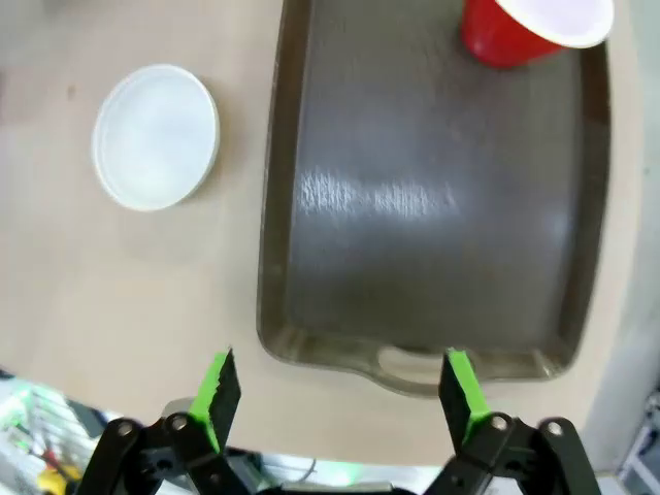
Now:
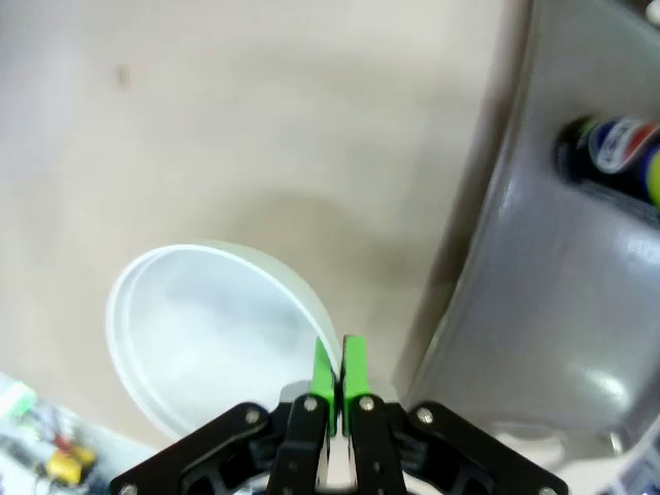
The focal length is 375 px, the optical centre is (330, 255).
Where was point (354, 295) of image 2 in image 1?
[216, 218]
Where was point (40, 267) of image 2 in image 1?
[17, 246]
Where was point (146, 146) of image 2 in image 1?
[82, 139]
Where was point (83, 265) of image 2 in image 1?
[44, 236]
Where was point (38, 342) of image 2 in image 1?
[14, 317]
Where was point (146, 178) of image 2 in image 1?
[82, 160]
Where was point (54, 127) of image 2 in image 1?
[28, 139]
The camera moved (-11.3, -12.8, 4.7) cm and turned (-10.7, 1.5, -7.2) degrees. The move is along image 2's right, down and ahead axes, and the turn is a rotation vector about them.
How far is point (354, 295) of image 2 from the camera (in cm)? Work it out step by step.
Same point in image 1: (216, 218)
Lens distortion: small
With the camera's turn undone = (216, 218) rotated by (10.7, -1.5, 7.2) degrees = (211, 129)
Disparity in y = 129 - 295 = -166 px
Pixels from centre = 129 - 255 = -126 px
Depth = (focal length * move down - pixels from centre * move ahead) / disparity = (375 * (-12.8) - (-126) * 4.7) / (-166) = (-4800 - (-592.2)) / (-166) = -4207.8 / (-166) = 25.3 cm
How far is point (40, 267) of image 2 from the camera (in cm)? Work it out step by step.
Same point in image 1: (17, 246)
Lens distortion: too large to triangulate
Depth by eye: about 26.2 cm
